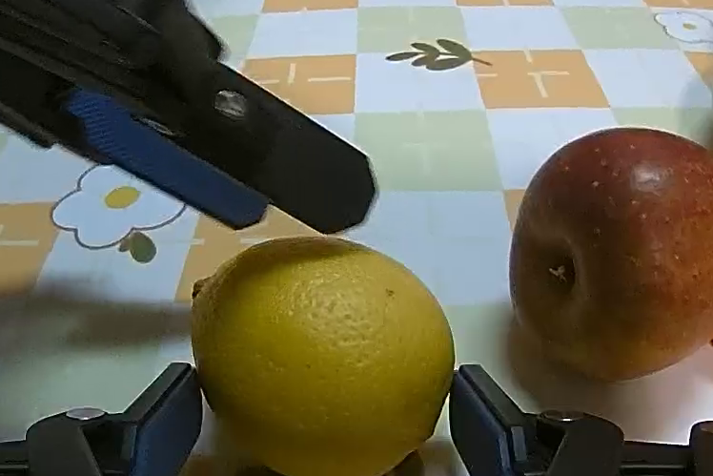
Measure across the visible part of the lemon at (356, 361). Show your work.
Real size: about 5.2 cm
Endpoints: (194, 361), (454, 361)
Apparent size = 454 - 194 = 260 px
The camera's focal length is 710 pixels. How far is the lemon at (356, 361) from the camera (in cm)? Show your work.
Distance = focal length * real size / apparent size = 710 * 5.2 / 260 = 14.2 cm
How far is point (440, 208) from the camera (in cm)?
25.1
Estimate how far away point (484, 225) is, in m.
0.24
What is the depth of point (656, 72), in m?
0.31
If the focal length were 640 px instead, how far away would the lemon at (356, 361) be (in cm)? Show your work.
Distance = focal length * real size / apparent size = 640 * 5.2 / 260 = 12.8 cm
